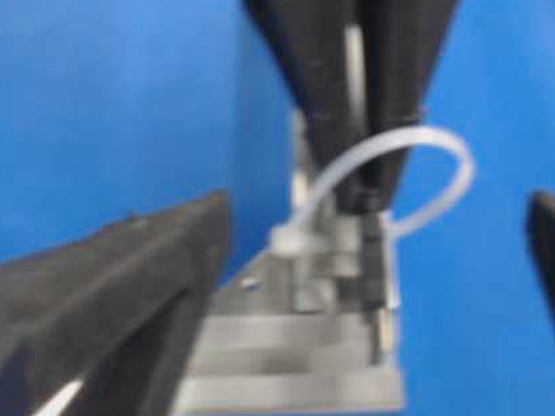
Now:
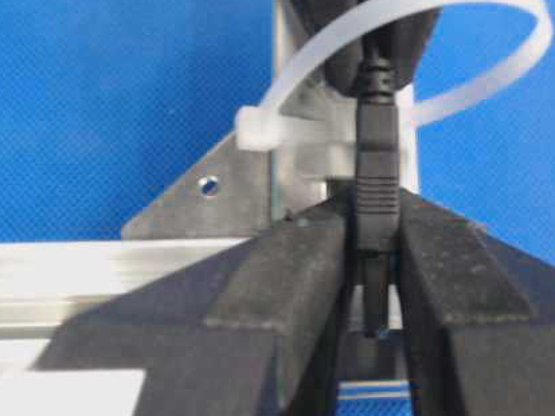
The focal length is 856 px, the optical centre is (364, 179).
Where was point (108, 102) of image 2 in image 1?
hidden
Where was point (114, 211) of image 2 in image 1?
hidden
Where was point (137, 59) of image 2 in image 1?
hidden
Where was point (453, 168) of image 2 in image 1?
[419, 285]
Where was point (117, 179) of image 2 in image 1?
hidden
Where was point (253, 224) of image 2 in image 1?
[281, 310]
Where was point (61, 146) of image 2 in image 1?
hidden
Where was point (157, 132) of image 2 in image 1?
hidden
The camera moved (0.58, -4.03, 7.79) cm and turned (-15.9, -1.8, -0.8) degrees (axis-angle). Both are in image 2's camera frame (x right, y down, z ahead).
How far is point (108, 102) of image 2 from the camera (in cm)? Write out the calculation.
Match in image 1: hidden, so can't triangulate
Depth ≈ 20.1 cm
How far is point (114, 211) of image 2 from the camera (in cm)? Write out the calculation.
Match in image 1: hidden, so can't triangulate
Depth ≈ 19.2 cm
